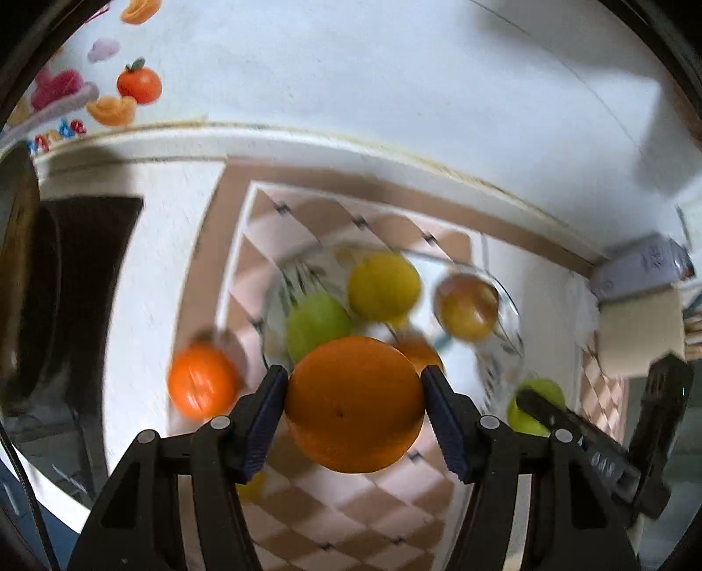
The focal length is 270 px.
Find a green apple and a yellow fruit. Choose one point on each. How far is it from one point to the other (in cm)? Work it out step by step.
Green apple: at (318, 319), depth ≈ 19.0 cm
Yellow fruit: at (384, 282), depth ≈ 20.1 cm
Offset in the image plane ≈ 5.5 cm
Depth offset = 20.1 − 19.0 = 1.1 cm
Distance = √(offset in the image plane² + depth offset²) = √(5.5² + 1.1²) = 5.6 cm
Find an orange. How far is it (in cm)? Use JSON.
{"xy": [354, 399], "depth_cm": 8.9}
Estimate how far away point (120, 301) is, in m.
0.201
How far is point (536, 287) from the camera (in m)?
0.322
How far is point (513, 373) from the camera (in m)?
0.252
